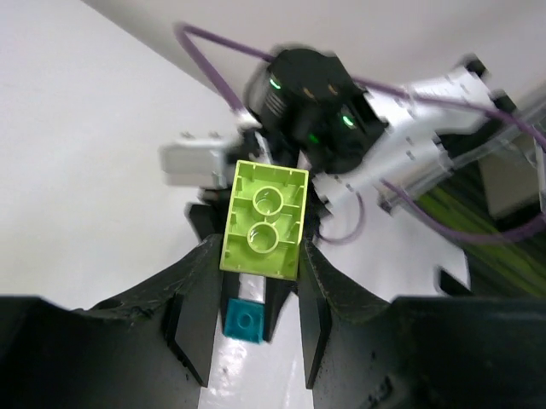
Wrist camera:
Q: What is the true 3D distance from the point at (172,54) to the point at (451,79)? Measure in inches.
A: 24.0 inches
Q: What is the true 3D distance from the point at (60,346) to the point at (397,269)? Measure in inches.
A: 32.1 inches
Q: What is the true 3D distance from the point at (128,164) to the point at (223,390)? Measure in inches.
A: 15.3 inches
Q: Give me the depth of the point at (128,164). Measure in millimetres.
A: 568 millimetres
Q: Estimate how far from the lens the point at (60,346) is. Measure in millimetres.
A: 40 millimetres
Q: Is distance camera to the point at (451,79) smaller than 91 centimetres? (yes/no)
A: Yes
